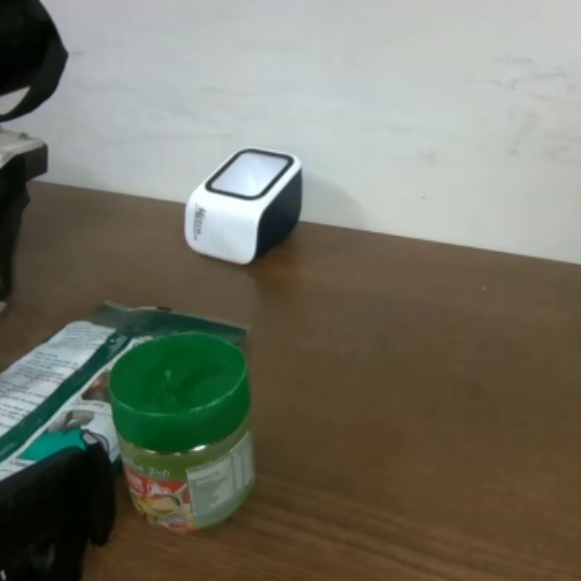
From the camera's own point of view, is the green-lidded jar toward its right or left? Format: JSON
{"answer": "left"}
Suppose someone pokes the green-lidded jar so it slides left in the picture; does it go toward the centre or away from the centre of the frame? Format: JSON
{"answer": "away from the centre"}
